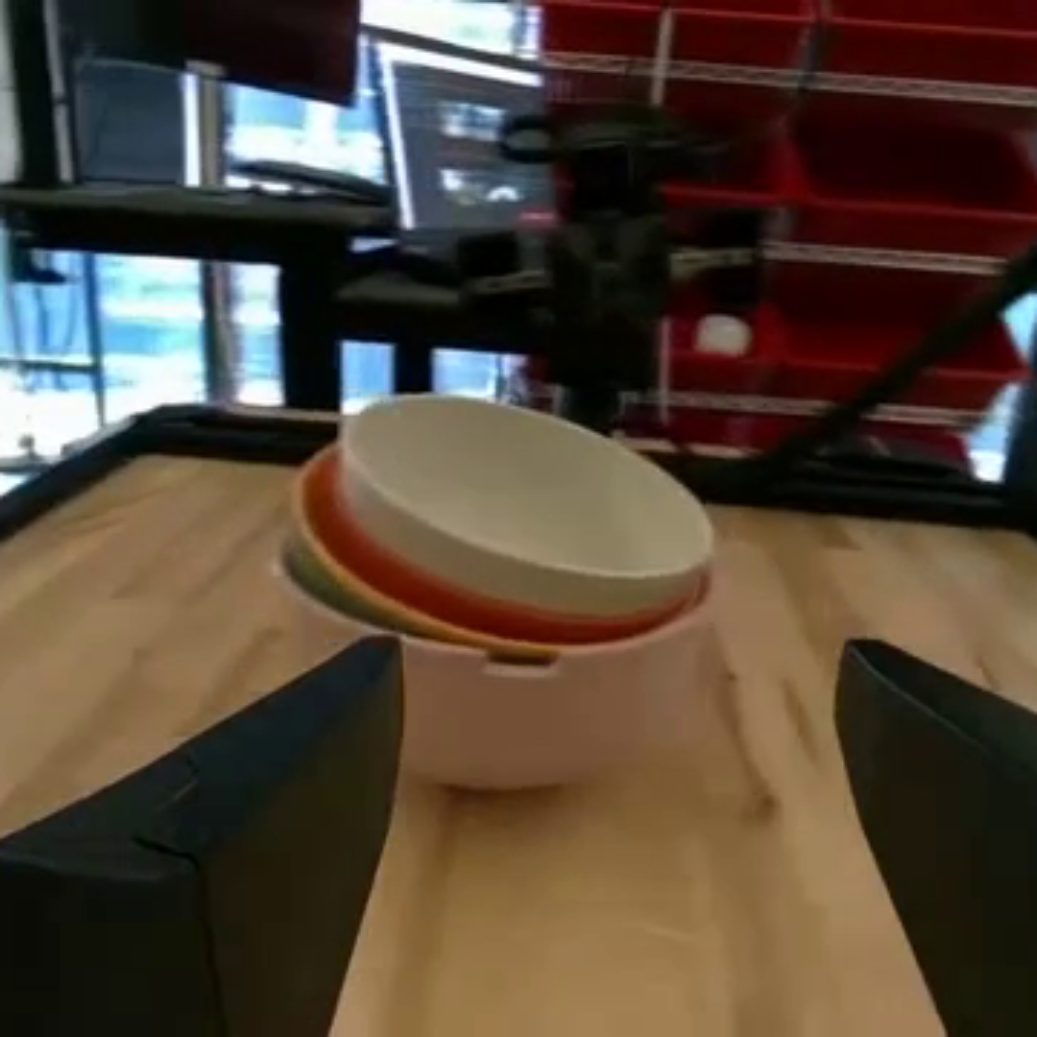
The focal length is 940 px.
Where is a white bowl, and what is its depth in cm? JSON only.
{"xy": [517, 505], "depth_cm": 41.4}
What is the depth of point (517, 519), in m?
0.411
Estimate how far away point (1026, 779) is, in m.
0.071
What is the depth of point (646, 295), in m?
0.563
